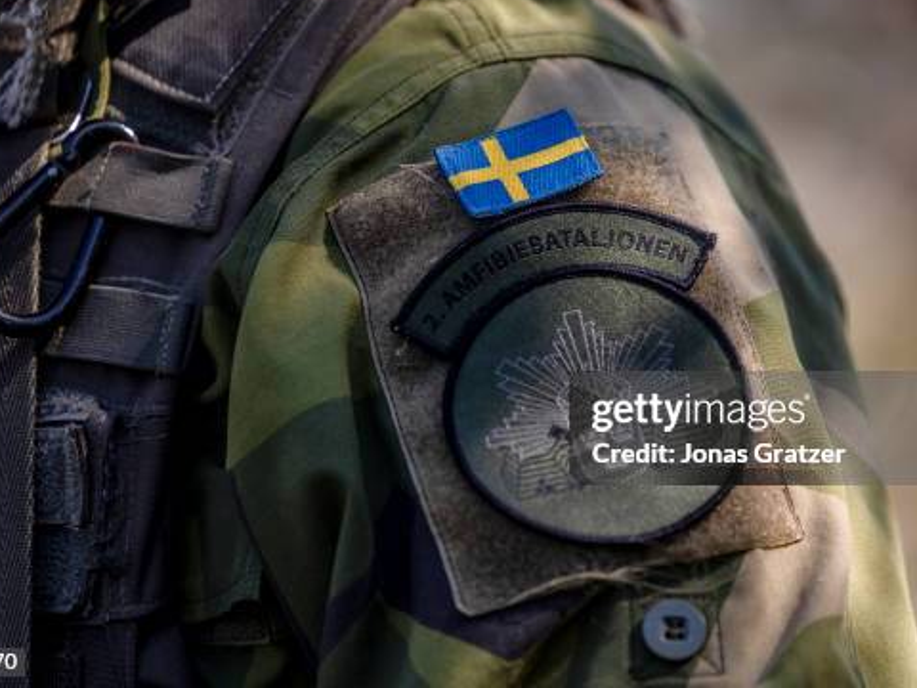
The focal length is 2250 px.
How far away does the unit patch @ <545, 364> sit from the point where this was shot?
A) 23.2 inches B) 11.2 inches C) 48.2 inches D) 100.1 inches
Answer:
A
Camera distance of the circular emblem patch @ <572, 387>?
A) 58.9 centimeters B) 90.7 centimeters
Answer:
A
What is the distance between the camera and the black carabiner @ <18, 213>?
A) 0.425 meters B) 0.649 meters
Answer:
B
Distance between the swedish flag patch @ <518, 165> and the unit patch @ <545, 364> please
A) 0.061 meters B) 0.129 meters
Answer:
A
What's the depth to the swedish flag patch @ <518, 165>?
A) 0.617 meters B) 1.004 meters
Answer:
A
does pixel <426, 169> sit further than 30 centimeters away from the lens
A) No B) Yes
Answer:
B
